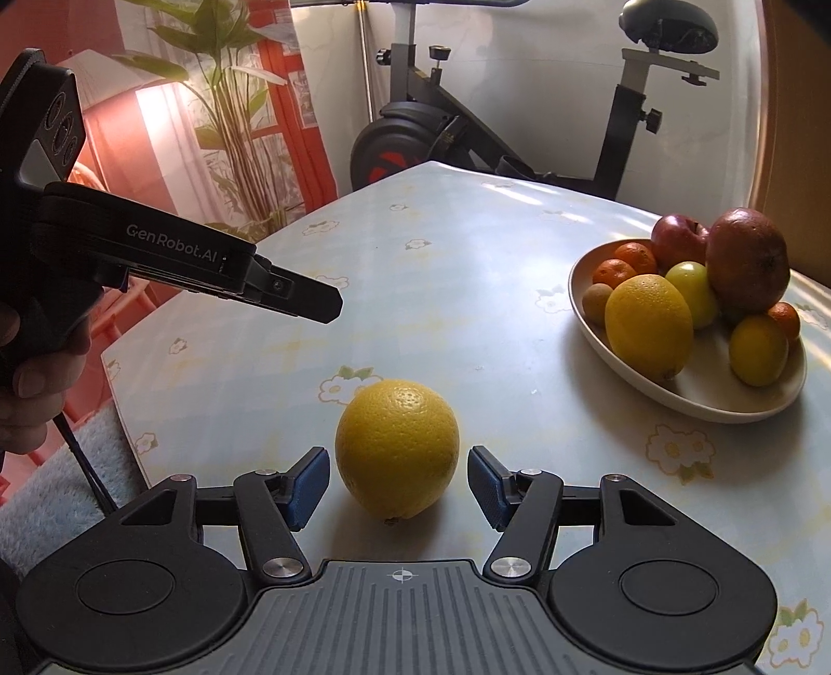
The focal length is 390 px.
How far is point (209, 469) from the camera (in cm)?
21.7
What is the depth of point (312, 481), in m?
0.11
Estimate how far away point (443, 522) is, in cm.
17.4
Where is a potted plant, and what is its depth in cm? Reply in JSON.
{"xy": [233, 103], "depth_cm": 60.7}
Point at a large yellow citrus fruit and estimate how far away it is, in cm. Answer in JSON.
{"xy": [397, 449], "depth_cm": 12.8}
